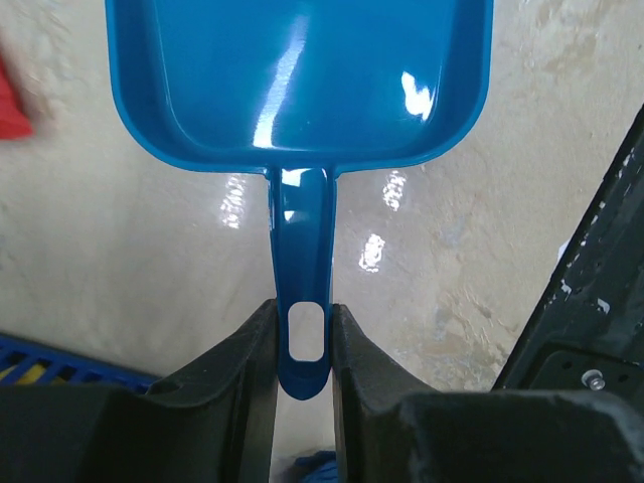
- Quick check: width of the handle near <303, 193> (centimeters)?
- approximately 1.8 centimeters
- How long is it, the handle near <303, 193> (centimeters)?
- approximately 8.0 centimeters
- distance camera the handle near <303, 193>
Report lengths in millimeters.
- approximately 126 millimeters
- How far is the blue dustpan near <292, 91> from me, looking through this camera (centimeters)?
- approximately 13.5 centimeters
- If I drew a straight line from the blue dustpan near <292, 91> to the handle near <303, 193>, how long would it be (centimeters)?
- approximately 3.8 centimeters
